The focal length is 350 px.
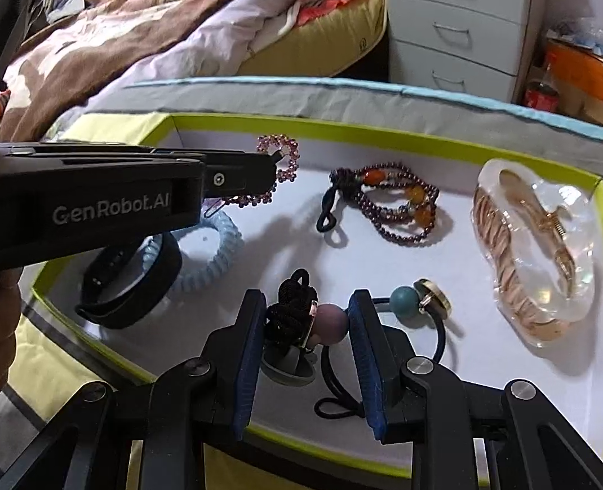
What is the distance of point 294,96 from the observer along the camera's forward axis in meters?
0.265

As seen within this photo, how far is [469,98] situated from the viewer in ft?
0.778

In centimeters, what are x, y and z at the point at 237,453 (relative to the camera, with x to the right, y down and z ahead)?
(-2.6, 8.6, 12.2)

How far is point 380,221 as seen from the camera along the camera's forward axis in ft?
0.574

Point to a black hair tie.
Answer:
(424, 326)

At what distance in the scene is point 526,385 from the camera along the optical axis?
67 millimetres

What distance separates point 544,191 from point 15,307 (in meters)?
0.221

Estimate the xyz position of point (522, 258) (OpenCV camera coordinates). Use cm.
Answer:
(8.5, 0.7, 11.4)

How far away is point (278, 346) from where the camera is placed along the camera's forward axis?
11.8 centimetres

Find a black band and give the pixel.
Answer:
(131,281)

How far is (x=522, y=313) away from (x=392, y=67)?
980 mm

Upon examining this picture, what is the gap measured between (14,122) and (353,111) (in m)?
0.667

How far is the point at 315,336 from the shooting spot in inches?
4.59

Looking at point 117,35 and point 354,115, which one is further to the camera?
point 117,35

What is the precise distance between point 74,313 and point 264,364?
4.84 inches

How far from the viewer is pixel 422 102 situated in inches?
9.43

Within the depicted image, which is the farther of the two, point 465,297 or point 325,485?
point 465,297

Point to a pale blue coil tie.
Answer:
(222,255)

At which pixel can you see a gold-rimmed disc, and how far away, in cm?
(432, 293), 13.4 cm

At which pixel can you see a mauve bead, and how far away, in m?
(332,326), 0.116 m

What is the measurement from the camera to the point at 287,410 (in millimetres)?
130

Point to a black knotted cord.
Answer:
(289,306)

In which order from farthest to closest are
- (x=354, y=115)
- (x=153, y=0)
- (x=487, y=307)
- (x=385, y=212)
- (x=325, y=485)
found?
(x=153, y=0) > (x=354, y=115) > (x=385, y=212) > (x=487, y=307) > (x=325, y=485)
